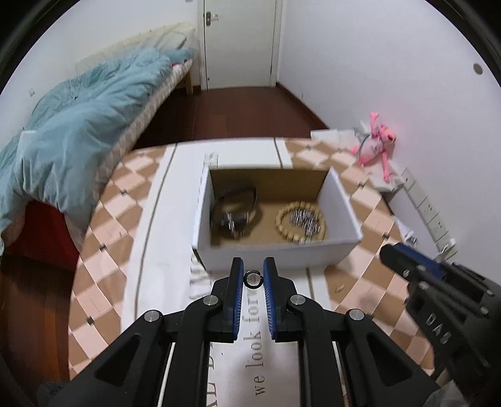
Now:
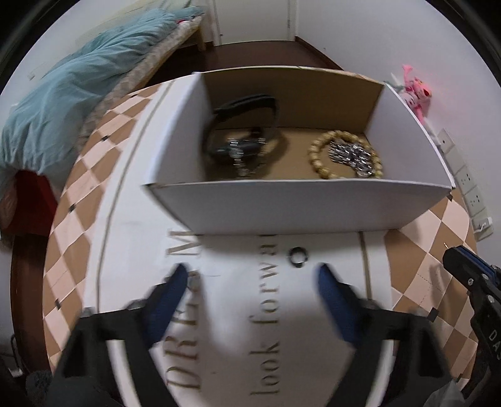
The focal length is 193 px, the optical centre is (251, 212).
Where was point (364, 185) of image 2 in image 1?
[295, 247]
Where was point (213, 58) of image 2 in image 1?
[200, 103]
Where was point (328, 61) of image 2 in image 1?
[305, 108]
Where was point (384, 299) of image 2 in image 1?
[325, 307]
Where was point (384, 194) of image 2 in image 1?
[309, 250]
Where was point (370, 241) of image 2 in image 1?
[314, 273]
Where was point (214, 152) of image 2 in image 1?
[218, 223]
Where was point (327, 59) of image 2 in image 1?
[304, 106]
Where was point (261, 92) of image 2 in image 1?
[246, 181]
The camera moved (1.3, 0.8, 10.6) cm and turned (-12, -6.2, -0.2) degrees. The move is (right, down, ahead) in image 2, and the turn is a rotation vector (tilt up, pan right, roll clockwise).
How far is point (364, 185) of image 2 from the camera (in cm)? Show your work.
In image 1: (295, 247)
Lens distortion: too large to triangulate
Depth ≈ 7.5 cm
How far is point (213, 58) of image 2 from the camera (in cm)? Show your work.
In image 1: (200, 103)
Lens distortion: too large to triangulate
Depth ≈ 134.0 cm
